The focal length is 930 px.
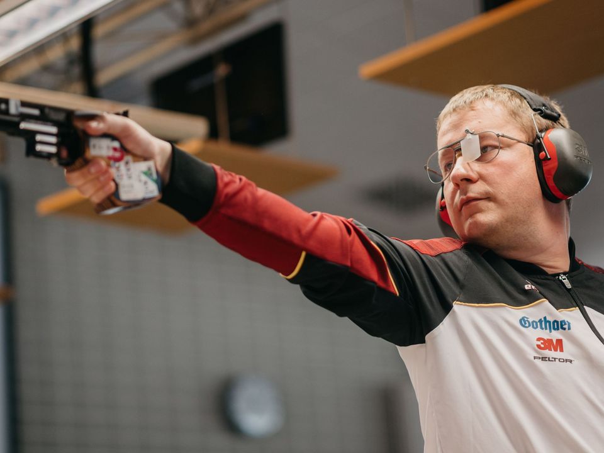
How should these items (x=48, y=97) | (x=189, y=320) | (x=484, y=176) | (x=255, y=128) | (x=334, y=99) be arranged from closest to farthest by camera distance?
1. (x=484, y=176)
2. (x=48, y=97)
3. (x=255, y=128)
4. (x=334, y=99)
5. (x=189, y=320)

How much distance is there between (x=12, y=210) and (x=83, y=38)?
3.17 meters

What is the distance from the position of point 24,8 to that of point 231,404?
19.4ft

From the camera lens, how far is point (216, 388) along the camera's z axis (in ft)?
27.6

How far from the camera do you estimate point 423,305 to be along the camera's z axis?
1.47 metres

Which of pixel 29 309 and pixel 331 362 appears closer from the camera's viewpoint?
pixel 29 309

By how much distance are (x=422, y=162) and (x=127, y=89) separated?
96.5 inches

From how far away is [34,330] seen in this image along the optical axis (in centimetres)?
737

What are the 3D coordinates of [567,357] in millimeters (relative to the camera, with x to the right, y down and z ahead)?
(429, 212, 1518)

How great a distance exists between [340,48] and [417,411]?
16.6 feet

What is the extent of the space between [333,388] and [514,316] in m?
7.96

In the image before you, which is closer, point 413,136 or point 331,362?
point 413,136

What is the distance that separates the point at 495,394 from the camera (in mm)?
1459

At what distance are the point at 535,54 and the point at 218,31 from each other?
258 centimetres

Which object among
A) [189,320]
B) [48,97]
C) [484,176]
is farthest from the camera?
[189,320]

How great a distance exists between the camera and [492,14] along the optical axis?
3.24 meters

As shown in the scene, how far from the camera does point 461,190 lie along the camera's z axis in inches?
64.4

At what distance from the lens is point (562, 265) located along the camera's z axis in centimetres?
171

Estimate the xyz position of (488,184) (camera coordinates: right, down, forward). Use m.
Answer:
(0.32, -0.07, 1.62)

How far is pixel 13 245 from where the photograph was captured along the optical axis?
7.43 meters

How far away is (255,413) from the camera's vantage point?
8.50m

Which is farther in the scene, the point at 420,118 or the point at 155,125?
the point at 420,118

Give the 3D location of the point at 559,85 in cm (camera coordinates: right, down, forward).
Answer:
(101, -55, 368)
